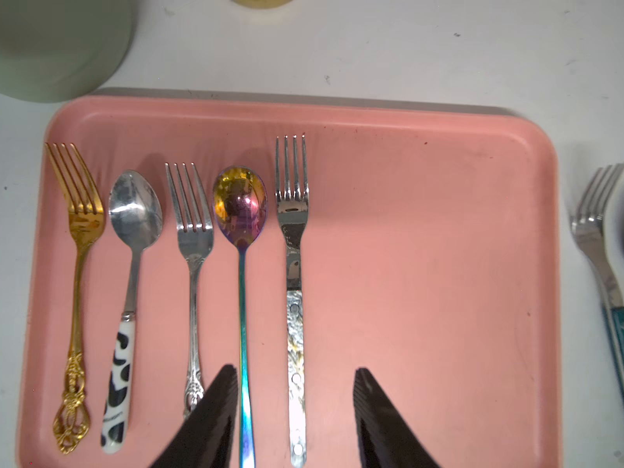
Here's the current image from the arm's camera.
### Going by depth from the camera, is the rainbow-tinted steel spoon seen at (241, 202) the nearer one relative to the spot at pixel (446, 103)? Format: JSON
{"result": true}

